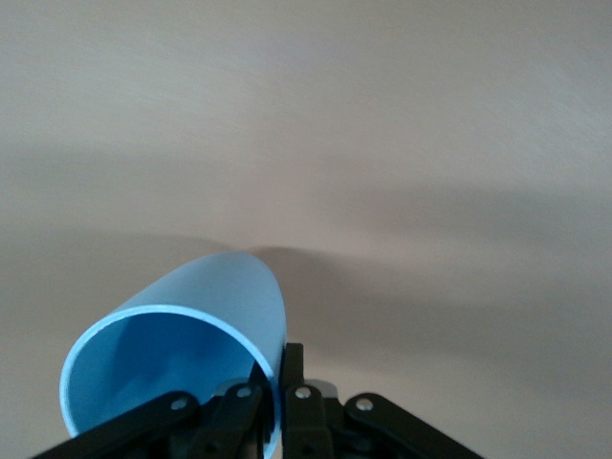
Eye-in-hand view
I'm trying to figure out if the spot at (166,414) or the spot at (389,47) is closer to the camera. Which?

the spot at (166,414)

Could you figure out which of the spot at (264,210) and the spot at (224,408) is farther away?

the spot at (264,210)

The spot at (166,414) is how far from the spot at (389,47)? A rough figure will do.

~0.21m

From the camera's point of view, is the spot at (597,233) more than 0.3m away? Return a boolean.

false

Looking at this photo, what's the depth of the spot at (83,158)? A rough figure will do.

~0.24m

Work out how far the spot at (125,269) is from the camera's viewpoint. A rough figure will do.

~0.26m

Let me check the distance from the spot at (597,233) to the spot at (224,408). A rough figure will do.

~0.25m

